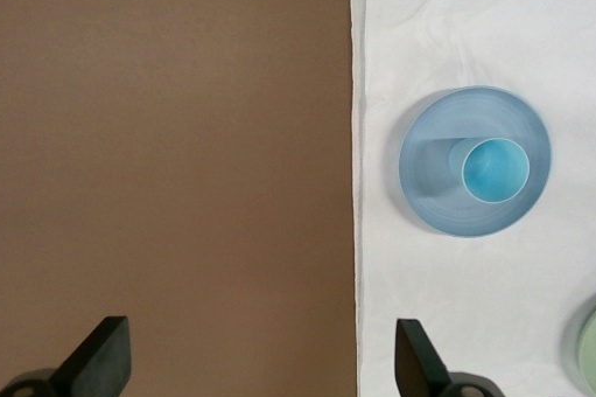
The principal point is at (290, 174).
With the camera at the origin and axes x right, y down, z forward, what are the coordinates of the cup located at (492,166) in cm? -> (25.0, -1.0, 55.7)
